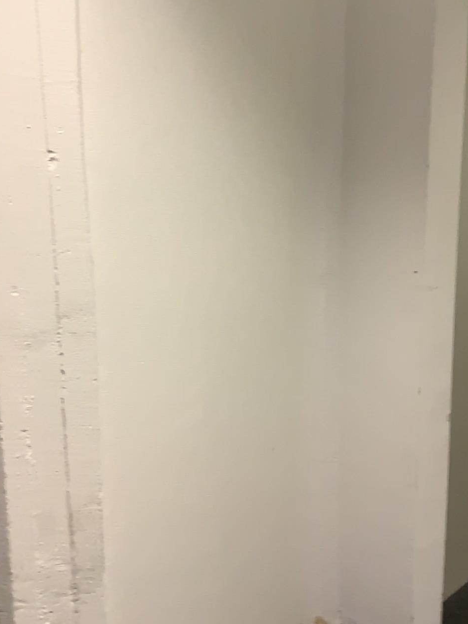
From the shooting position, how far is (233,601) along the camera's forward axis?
218cm

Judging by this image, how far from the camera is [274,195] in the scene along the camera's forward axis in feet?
6.50

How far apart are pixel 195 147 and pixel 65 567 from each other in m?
0.95

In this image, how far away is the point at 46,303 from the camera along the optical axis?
5.07ft

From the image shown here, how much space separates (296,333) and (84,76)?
0.94m

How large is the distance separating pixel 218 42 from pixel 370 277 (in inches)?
29.0

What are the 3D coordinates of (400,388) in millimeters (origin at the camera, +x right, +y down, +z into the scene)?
(445, 205, 2138)

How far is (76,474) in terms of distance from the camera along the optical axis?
5.51ft

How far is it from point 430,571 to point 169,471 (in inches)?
34.2

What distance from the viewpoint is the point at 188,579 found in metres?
2.03

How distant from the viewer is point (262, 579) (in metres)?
2.26

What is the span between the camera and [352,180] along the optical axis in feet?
6.74

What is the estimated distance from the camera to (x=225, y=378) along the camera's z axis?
1.99 meters

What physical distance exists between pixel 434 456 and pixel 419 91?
97 cm

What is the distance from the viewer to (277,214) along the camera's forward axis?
2.01 m

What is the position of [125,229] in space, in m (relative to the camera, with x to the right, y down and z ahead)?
(-0.23, -0.18, 1.67)

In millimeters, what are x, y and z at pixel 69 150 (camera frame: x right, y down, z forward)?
(-320, -312, 1518)

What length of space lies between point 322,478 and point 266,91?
3.66 ft
